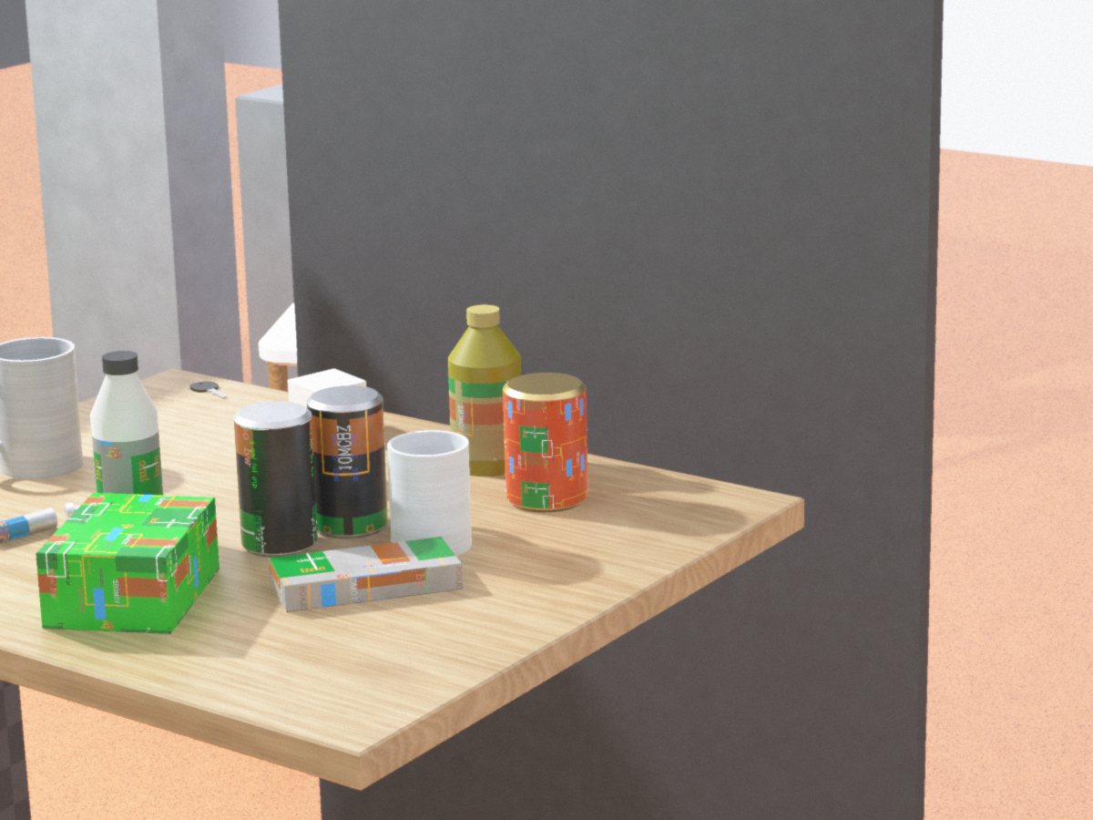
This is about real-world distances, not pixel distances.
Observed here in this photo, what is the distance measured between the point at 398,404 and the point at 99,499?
0.73m

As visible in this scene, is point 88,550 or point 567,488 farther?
point 567,488

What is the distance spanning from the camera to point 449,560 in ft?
7.25

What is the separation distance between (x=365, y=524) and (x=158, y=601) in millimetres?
256

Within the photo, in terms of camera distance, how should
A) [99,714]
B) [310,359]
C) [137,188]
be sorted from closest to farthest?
[310,359]
[99,714]
[137,188]

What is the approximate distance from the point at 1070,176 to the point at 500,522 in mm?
4539

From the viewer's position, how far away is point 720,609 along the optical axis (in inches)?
108.61

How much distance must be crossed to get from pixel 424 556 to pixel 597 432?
59.9 centimetres

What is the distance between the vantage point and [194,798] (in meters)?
3.44

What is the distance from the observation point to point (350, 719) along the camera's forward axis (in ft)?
6.46

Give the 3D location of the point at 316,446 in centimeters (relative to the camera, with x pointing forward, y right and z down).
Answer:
(230.9, -19.9, 3.2)

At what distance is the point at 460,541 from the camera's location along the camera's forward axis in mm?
2283

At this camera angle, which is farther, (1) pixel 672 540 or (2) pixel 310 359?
(2) pixel 310 359

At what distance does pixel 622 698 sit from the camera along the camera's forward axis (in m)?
2.87

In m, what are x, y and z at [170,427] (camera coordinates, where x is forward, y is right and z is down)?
(2.634, -0.370, 0.017)

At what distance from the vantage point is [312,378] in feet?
8.52

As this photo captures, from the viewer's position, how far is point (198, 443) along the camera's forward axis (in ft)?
8.49
